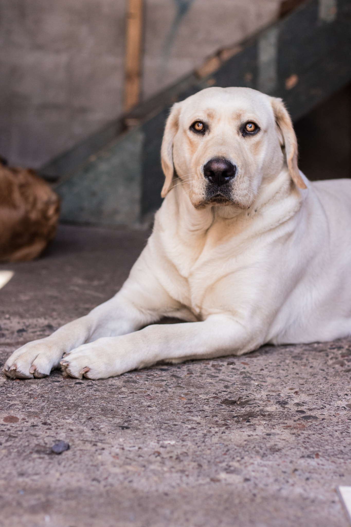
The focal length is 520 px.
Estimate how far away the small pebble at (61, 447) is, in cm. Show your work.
Endpoints: (52, 451), (68, 443)
True span ≈ 5.2 cm
Span in pixels = sqrt((68 - 52)^2 + (451 - 443)^2) = 18 px
Distance = focal length * true span / span in pixels = 520 * 5.2 / 18 = 150.2 cm
